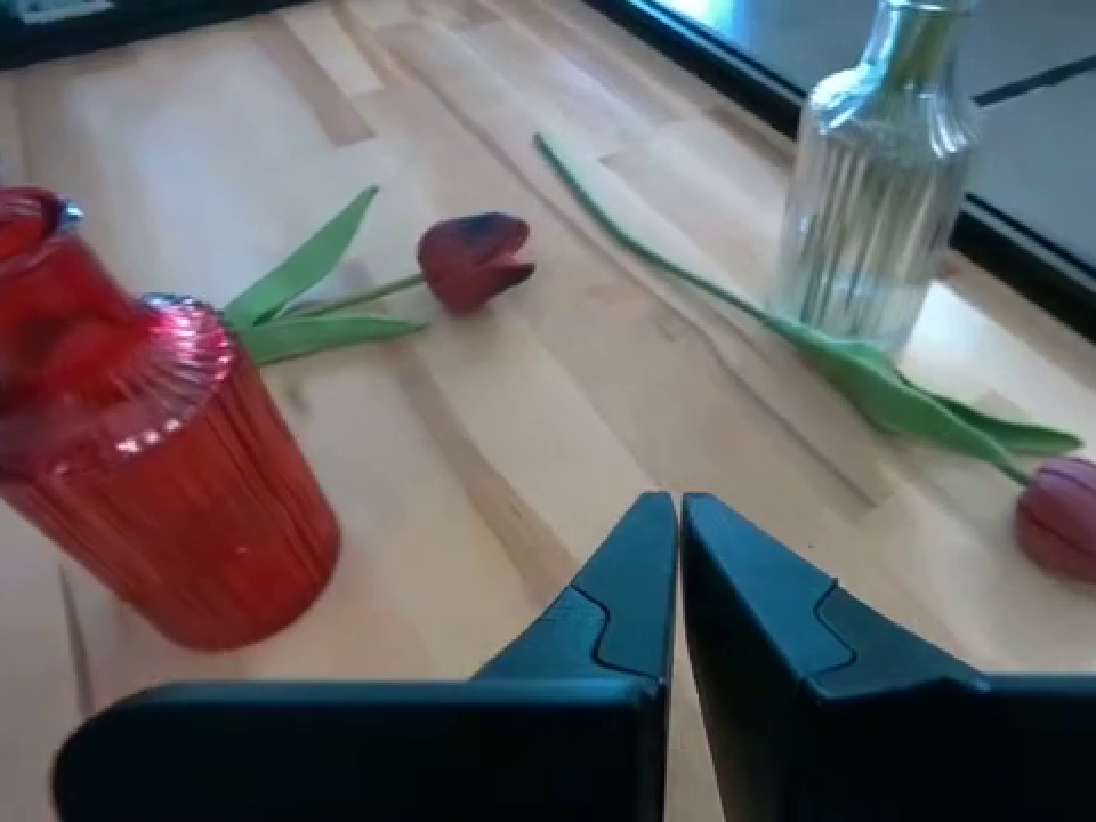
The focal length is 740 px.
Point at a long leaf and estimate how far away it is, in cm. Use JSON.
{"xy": [313, 261], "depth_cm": 30.1}
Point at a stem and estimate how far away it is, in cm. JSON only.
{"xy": [405, 284], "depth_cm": 31.1}
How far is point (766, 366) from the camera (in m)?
0.285
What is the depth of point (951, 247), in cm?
33.4
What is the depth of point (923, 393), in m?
0.255
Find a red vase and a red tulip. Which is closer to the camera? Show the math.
Red vase: at (126, 437), depth ≈ 15.3 cm
Red tulip: at (1094, 533), depth ≈ 20.6 cm
Depths: 15.3 < 20.6
Closer to the camera: red vase
